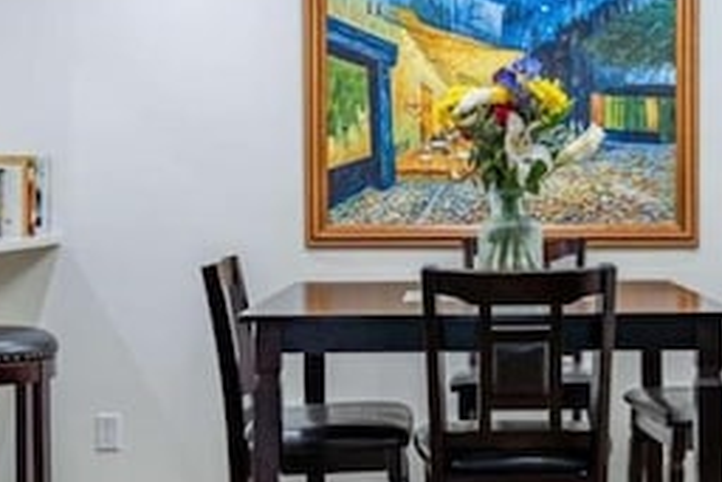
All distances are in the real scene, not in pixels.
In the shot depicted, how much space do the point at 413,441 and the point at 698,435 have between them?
28.4 inches

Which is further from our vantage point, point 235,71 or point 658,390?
point 235,71

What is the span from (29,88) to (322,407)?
1.92 metres

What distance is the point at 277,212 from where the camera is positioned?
188 inches

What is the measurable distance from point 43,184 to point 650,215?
2.01 m

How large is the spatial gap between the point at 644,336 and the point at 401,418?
0.67m

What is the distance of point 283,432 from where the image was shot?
313 centimetres

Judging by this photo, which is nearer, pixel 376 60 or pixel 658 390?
pixel 658 390

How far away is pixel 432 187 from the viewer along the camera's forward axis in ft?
15.5

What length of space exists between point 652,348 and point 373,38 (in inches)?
81.0

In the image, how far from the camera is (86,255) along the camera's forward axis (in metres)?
4.84

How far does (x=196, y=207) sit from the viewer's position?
15.8 feet

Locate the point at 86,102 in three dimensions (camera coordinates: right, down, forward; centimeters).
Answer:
(-92, -47, 483)

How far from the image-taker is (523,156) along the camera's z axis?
3289 millimetres

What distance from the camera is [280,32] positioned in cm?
475

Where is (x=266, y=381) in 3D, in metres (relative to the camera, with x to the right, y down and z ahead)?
(-0.19, 0.29, 2.91)

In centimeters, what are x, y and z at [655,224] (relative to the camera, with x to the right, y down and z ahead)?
(99, -6, 464)

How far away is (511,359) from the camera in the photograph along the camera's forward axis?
2.80 metres

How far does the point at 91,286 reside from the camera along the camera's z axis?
4846mm

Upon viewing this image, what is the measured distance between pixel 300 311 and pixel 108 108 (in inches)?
79.8
